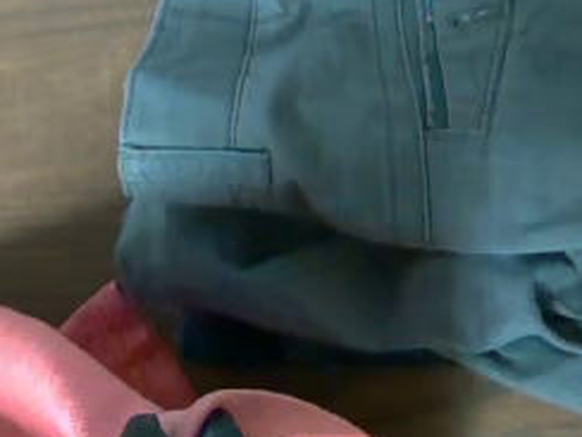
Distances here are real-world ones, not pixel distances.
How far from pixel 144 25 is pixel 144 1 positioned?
1.2 cm

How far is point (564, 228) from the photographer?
22.1cm

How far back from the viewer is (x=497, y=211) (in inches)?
8.84

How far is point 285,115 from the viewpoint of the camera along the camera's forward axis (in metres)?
0.238

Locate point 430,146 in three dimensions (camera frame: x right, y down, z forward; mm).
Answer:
(40, -21, 237)

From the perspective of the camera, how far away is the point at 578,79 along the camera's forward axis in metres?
0.245

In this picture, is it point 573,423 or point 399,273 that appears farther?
point 573,423

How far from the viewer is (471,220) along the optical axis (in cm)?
22.6

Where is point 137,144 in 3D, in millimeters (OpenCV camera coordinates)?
(-49, -24, 242)

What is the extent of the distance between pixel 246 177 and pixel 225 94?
0.091 feet

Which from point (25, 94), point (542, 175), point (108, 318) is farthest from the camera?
point (25, 94)

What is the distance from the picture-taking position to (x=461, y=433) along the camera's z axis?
0.325 meters

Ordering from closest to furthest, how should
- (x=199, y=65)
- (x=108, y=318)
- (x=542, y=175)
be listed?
(x=542, y=175) < (x=199, y=65) < (x=108, y=318)

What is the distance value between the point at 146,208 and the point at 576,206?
131 millimetres

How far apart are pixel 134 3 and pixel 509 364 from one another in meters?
0.240

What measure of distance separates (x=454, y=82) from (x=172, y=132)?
0.090m

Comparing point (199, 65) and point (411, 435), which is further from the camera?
point (411, 435)

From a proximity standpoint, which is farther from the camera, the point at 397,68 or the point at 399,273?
the point at 397,68

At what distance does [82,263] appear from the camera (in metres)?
0.359

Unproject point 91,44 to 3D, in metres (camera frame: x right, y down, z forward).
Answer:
(-0.099, -0.086, 0.371)

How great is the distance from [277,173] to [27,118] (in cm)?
19.1

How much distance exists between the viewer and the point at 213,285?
0.249 metres

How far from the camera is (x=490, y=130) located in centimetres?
23.6
